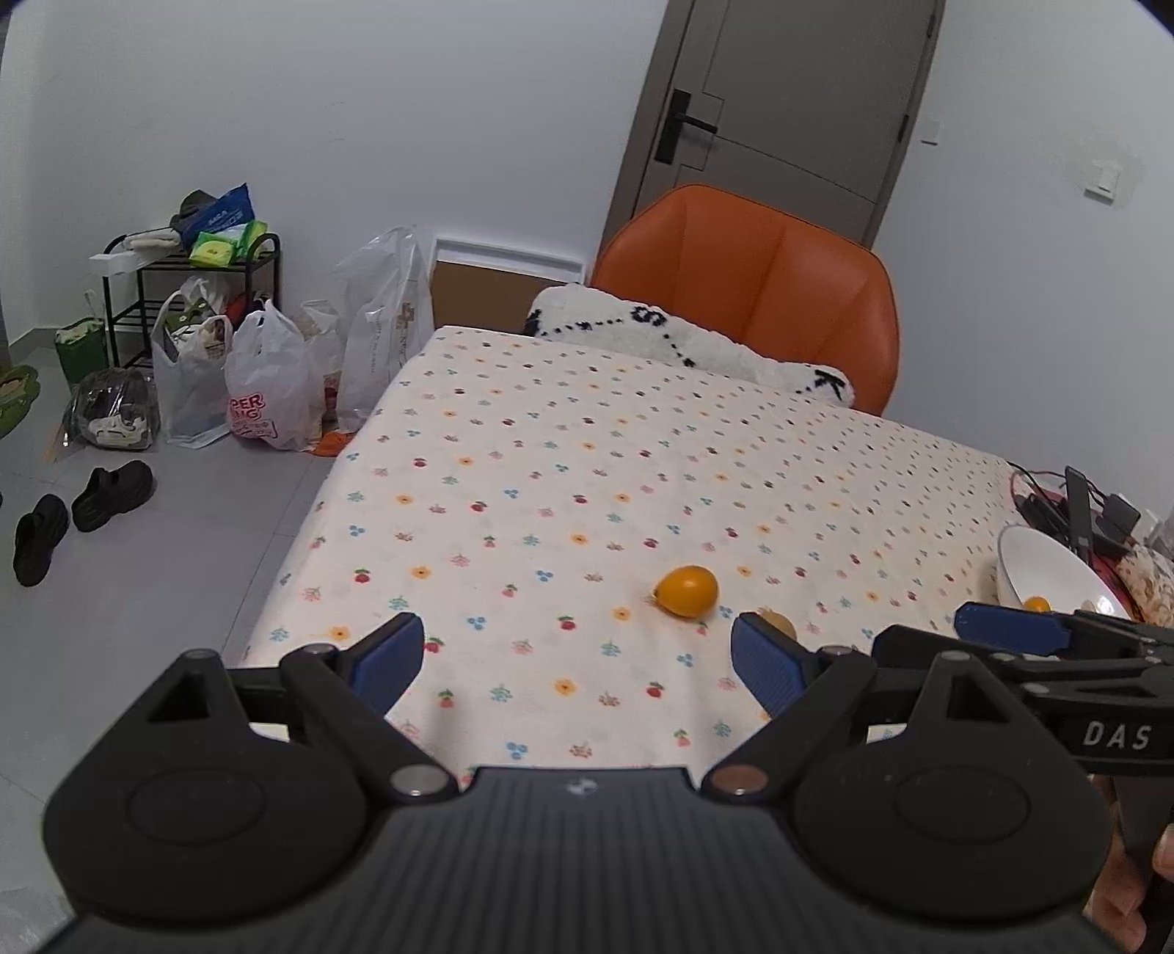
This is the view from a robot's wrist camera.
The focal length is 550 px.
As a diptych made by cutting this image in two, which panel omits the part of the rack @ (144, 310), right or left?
Right.
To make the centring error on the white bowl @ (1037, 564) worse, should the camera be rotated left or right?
Left.
